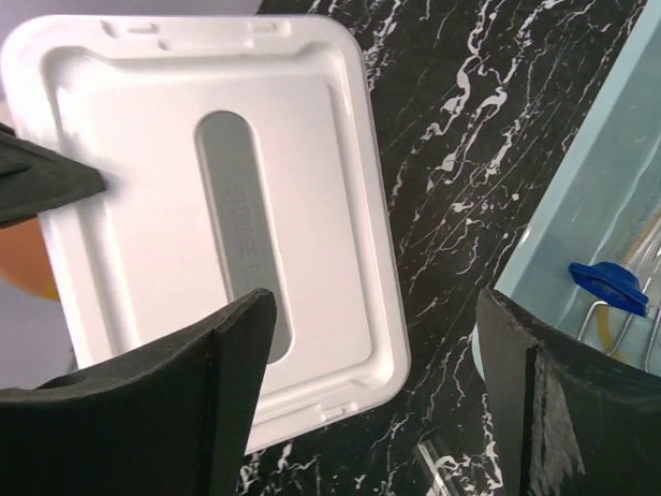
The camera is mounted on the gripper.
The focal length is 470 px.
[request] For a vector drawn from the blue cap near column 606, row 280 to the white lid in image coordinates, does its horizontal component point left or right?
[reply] Left.
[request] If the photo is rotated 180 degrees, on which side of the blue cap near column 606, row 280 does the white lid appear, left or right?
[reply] Right.
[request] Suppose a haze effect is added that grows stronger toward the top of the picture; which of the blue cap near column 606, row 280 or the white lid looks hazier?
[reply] The white lid.
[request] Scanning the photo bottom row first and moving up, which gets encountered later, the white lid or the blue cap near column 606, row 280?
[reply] The white lid.
